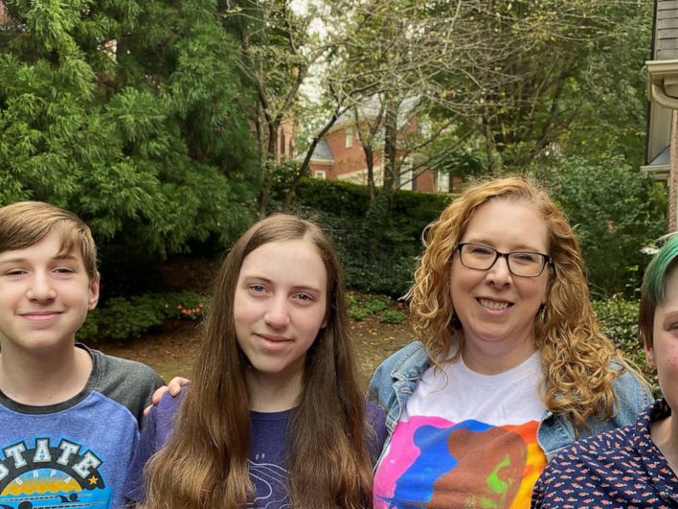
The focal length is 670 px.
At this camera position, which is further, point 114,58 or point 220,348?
point 114,58

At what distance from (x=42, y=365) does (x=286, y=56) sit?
10.4 meters

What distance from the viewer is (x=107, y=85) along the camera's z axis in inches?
432

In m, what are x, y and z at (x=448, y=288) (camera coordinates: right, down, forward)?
(0.34, 0.10, 2.04)

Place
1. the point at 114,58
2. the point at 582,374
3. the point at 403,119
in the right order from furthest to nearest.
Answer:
the point at 403,119 > the point at 114,58 > the point at 582,374

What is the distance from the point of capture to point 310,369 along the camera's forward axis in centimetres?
212

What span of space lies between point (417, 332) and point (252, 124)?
43.7 ft

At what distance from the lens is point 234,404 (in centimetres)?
197

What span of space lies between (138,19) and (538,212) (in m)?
10.3

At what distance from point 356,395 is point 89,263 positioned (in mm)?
931

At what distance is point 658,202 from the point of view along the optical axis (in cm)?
1305

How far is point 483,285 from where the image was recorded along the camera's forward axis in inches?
73.4

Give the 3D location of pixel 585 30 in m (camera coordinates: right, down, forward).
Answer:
(6.10, -5.54, 16.25)

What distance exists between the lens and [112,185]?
31.0 feet

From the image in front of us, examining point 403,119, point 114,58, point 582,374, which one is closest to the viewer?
point 582,374

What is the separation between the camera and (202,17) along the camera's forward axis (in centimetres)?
1137

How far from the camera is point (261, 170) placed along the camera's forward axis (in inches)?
502

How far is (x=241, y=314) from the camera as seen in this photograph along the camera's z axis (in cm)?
196

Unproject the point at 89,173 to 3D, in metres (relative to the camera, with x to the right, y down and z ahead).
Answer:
(-3.43, -1.11, 9.45)

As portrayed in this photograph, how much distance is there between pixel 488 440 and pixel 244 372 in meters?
0.75

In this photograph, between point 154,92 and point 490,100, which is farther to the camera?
point 490,100

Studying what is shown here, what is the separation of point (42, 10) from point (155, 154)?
2.38 meters
